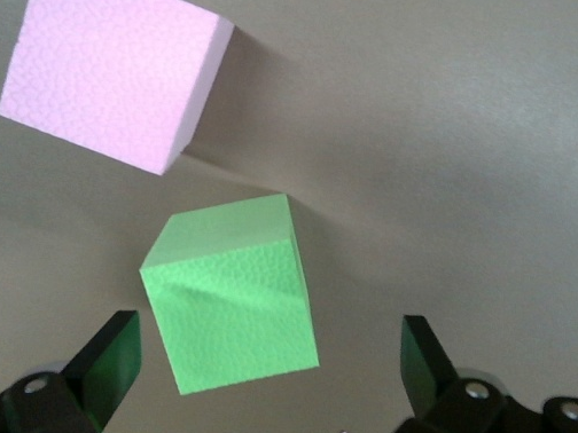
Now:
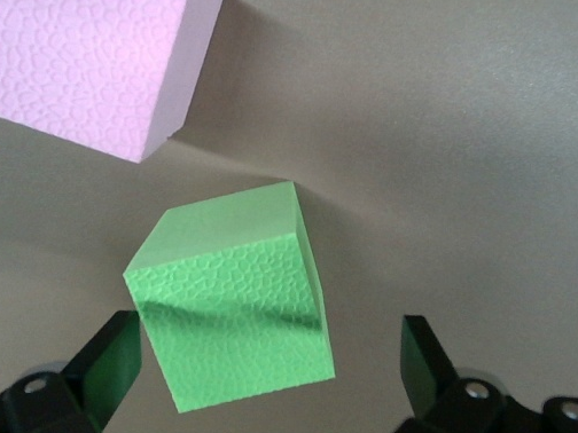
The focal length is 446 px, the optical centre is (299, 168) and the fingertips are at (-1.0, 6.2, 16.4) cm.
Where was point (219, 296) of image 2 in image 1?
[223, 291]
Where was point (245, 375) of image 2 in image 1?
[241, 362]
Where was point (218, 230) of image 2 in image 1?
[222, 235]
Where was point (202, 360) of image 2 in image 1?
[204, 347]
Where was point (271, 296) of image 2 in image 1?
[267, 292]
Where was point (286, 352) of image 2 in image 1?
[277, 342]
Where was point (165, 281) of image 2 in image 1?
[176, 277]
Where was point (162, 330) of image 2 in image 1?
[170, 320]
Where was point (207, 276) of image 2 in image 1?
[212, 274]
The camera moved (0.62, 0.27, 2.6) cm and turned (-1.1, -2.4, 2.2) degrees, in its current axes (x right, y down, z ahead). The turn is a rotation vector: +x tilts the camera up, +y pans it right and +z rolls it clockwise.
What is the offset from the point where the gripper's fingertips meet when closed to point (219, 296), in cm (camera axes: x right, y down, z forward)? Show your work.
Match in image 1: (223, 291)
Lens distortion: small
Corrected for the turn = (223, 291) rotated by (1.1, 2.4, -2.2) degrees = (247, 284)
Shift in x = 247 − 219 = 28 px
Pixels from centre = 247 − 299 = -52 px
Depth = (focal length × move right − pixels from centre × move ahead) / shift = (446 × 0.62 − (-52) × 2.6) / 28 = (276.52 − (-135.2)) / 28 = 411.72 / 28 = 14.7 cm
Right of the camera = (x − centre x) × depth / focal length = (219 − 299) × 14.7 / 446 = -2.6 cm
Down from the camera = (y − centre y) × depth / focal length = (296 − 168) × 14.7 / 446 = 4.2 cm
Offset = (right, down, depth) − fingertips = (-2.6, 4.2, 14.7) − (-1.0, 6.2, 16.4) = (-1.6, -2.0, -1.7) cm
If I closed now, would that point be between the fingertips? no
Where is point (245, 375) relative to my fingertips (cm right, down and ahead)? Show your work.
Match in image 1: (241, 362)
Lens distortion: small
Corrected for the turn = (241, 362) rotated by (1.1, 2.4, -2.2) degrees = (268, 353)
Shift in x = 268 − 245 = 23 px
Pixels from centre = 268 − 299 = -31 px
Depth = (focal length × move right − pixels from centre × move ahead) / shift = (446 × 0.62 − (-31) × 2.6) / 23 = (276.52 − (-80.6)) / 23 = 357.12 / 23 = 15.5 cm
Right of the camera = (x − centre x) × depth / focal length = (245 − 299) × 15.5 / 446 = -1.9 cm
Down from the camera = (y − centre y) × depth / focal length = (375 − 168) × 15.5 / 446 = 7.2 cm
Offset = (right, down, depth) − fingertips = (-1.9, 7.2, 15.5) − (-1.0, 6.2, 16.4) = (-0.9, 1.0, -0.9) cm
If I closed now, would that point be between the fingertips? yes
